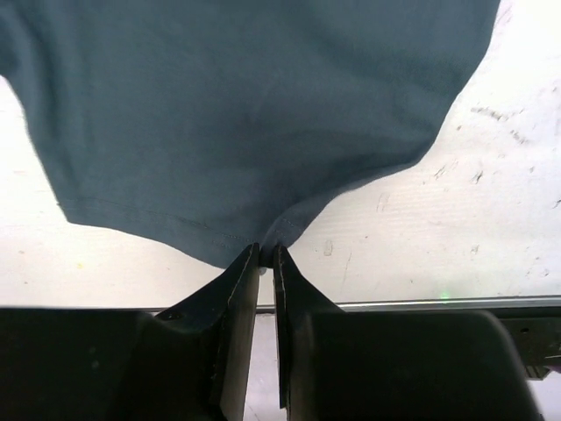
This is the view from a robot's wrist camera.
distance camera point [375, 66]
(1) 75 mm
(2) 150 mm
(3) 37 mm
(4) 18 mm
2

Which is closest to the camera between point [82, 40] and point [321, 216]?
(1) point [82, 40]
(2) point [321, 216]
1

Estimate the camera's range to point [173, 223].
(1) 217 mm
(2) 101 mm
(3) 47 mm
1

What distance separates point [246, 264] from the camera?
(1) 193 mm
(2) 280 mm
(3) 133 mm
(4) 407 mm
3

From the camera, how far is point [273, 132]?
(1) 174 mm
(2) 88 mm
(3) 343 mm
1

